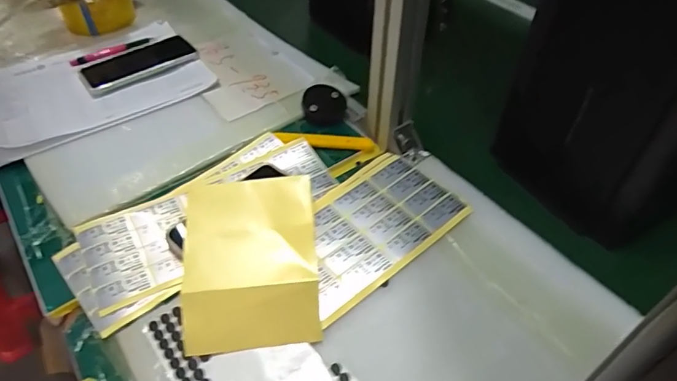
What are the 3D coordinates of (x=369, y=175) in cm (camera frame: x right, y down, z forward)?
(3.6, -1.8, 56.3)

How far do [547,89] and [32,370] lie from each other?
1319mm

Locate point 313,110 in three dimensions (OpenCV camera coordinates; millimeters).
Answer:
(-33, -105, 634)

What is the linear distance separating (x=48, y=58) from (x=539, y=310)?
0.759m

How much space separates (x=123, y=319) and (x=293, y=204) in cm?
19.1

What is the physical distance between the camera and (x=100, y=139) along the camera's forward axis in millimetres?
610

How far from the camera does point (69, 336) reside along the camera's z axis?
0.442 meters

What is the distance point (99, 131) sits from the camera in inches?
24.21

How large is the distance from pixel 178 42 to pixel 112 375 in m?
0.524

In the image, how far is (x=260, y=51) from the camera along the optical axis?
73.0 centimetres

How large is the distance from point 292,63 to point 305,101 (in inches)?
3.93

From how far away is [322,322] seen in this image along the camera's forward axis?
1.436 feet

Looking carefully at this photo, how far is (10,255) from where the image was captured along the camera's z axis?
1.500 metres

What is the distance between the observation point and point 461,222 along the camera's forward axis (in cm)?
51.5

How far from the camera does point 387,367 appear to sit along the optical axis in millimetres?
418

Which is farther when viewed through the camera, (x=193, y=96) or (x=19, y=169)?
(x=193, y=96)

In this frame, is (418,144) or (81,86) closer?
(418,144)

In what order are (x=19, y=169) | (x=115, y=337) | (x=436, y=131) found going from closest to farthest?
1. (x=115, y=337)
2. (x=19, y=169)
3. (x=436, y=131)

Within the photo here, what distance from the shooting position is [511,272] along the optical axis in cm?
47.3

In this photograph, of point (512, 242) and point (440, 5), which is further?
point (440, 5)

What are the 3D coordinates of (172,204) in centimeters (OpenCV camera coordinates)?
(-18.6, 1.6, 53.8)

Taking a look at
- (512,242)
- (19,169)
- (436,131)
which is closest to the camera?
(512,242)

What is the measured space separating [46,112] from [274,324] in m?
0.449
